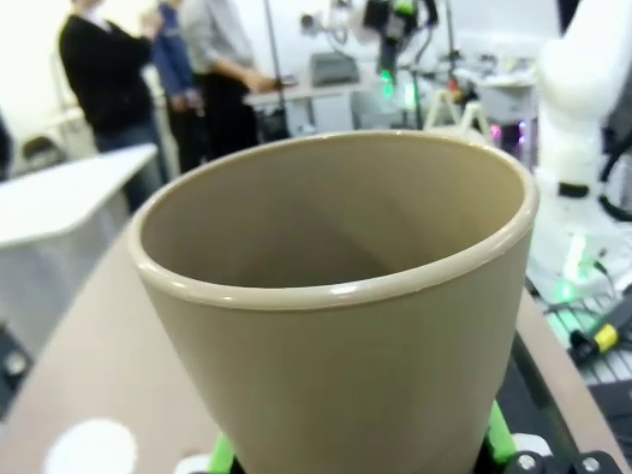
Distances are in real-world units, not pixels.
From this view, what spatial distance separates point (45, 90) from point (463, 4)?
313.8cm

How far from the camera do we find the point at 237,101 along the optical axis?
2.133m

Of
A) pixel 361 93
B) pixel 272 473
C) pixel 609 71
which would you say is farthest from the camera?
pixel 361 93

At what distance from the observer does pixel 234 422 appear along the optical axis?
0.075m

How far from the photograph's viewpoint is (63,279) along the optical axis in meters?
1.313

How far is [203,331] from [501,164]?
6.9 cm

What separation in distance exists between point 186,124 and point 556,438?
7.385ft

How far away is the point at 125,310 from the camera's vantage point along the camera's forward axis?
1.756 ft

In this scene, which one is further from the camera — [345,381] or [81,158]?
[81,158]

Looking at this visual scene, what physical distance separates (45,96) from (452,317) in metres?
3.889

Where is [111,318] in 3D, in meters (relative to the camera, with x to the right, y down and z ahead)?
(-0.269, 0.104, 0.527)

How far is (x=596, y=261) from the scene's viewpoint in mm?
646

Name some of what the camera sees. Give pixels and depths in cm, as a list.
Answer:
- white coaster [88,462]: 32.9 cm

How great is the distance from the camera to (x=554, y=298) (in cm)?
65.5

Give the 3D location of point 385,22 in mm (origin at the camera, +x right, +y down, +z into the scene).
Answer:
(101, -320, 597)

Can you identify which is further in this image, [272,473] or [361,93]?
[361,93]

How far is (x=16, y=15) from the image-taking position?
267.4cm

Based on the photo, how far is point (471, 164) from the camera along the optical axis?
0.325ft
